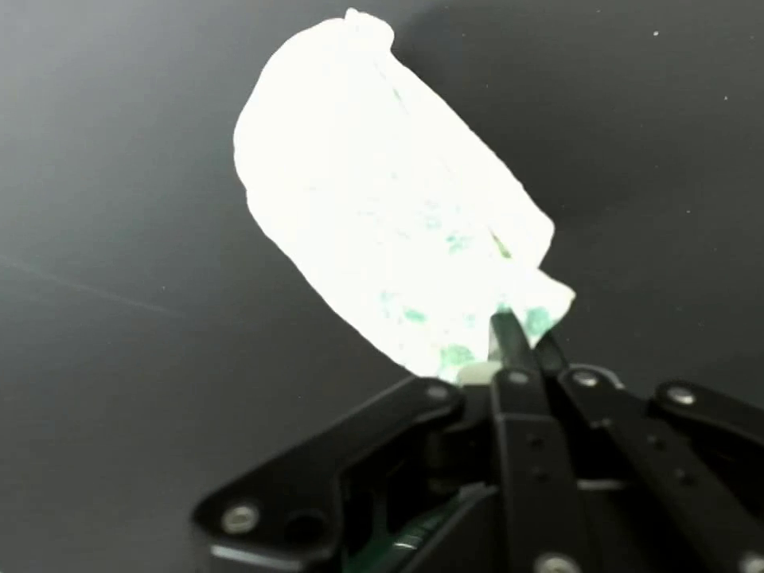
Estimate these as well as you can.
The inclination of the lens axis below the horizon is 62°.
